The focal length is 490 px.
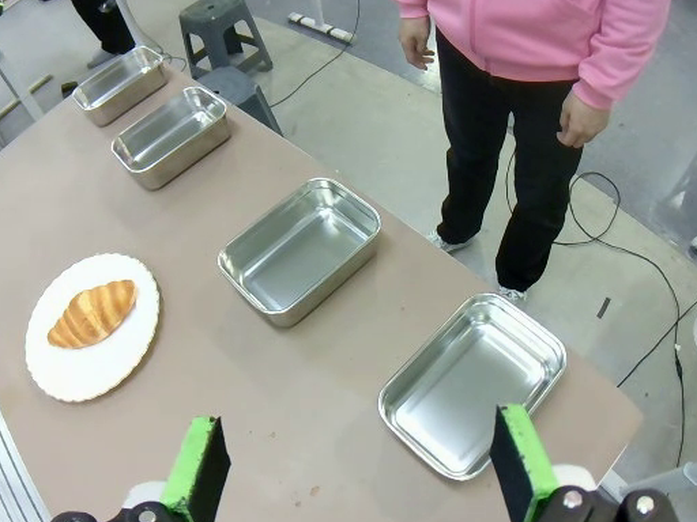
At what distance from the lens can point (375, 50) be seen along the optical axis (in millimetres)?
2406

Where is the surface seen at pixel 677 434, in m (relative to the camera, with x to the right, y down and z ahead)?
(1.049, 0.530, 1.237)

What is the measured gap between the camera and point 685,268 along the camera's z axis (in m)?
1.540

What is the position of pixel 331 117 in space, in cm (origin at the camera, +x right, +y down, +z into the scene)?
(-7.4, -65.2, 215.8)

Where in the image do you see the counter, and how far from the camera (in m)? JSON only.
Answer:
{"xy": [294, 403], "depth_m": 0.528}

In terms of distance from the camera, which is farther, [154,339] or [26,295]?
[26,295]

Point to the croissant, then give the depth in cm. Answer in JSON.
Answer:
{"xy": [93, 311], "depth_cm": 58.1}

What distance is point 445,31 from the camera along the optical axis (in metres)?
0.839

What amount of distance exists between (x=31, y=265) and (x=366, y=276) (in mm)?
544

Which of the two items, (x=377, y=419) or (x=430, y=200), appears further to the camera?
(x=430, y=200)

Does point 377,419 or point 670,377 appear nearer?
point 377,419

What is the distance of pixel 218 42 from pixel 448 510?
7.388 ft

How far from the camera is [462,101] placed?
1083 mm

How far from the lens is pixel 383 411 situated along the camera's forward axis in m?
0.477

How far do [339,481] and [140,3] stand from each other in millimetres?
3890

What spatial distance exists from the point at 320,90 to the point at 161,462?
2077 mm

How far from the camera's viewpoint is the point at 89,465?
502 millimetres

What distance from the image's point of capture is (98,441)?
1.703 feet

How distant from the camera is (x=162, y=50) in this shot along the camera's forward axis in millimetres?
2712
